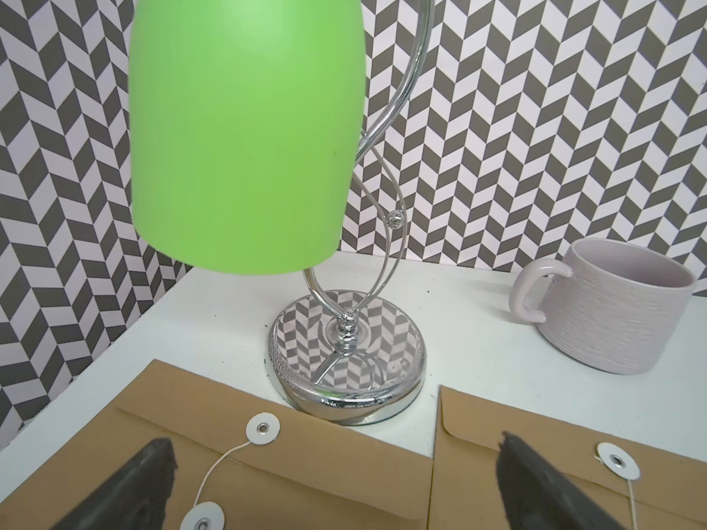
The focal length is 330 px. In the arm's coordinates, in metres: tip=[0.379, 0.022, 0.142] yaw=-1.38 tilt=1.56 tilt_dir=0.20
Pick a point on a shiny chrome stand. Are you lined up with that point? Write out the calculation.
Shiny chrome stand: at (346, 351)
Spot straight below the gripper: below the picture
Error right in the picture ≈ 0.029 m
Error up in the picture ≈ 0.171 m
Picture right, in the arm's axes = (cos(yaw), sin(yaw)) = (cos(-1.38), sin(-1.38)) = (0.190, -0.982)
Picture up, in the arm's axes = (-sin(yaw), cos(yaw)) = (0.982, 0.190)
Move = error right · picture right + error up · picture up = 0.029 · (0.190, -0.982) + 0.171 · (0.982, 0.190) = (0.173, 0.004) m
New position = tip + move = (0.379, 0.022) + (0.173, 0.004) = (0.552, 0.026) m
Length of the move = √(0.173² + 0.004²) = 0.173 m
Lined up (within 0.02 m)? 0.173 ≥ 0.02, so no
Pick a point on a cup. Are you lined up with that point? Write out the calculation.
Cup: at (608, 314)
Spot straight below the gripper: below the picture
Error right in the picture ≈ 0.264 m
Error up in the picture ≈ 0.183 m
Picture right, in the arm's axes = (cos(yaw), sin(yaw)) = (cos(-1.38), sin(-1.38)) = (0.190, -0.982)
Picture up, in the arm's axes = (-sin(yaw), cos(yaw)) = (0.982, 0.190)
Move = error right · picture right + error up · picture up = 0.264 · (0.190, -0.982) + 0.183 · (0.982, 0.190) = (0.230, -0.224) m
New position = tip + move = (0.379, 0.022) + (0.230, -0.224) = (0.609, -0.202) m
Length of the move = √(0.230² + (-0.224)²) = 0.321 m
Lined up (within 0.02 m)? 0.321 ≥ 0.02, so no
